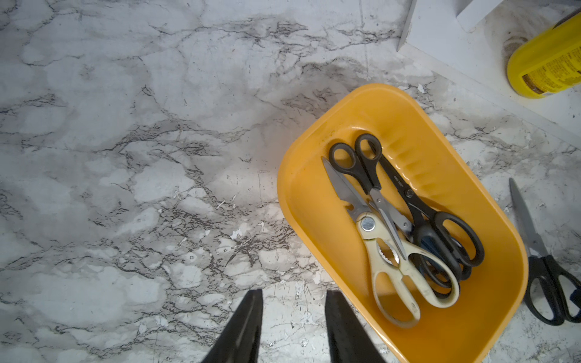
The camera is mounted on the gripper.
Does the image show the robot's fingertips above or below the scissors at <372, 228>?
In the image, the robot's fingertips are below the scissors at <372, 228>.
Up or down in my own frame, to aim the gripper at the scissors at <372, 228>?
The gripper should go down.
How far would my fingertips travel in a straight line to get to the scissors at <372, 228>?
6.0 inches in a straight line.
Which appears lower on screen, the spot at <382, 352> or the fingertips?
In the image, the spot at <382, 352> appears lower than the fingertips.
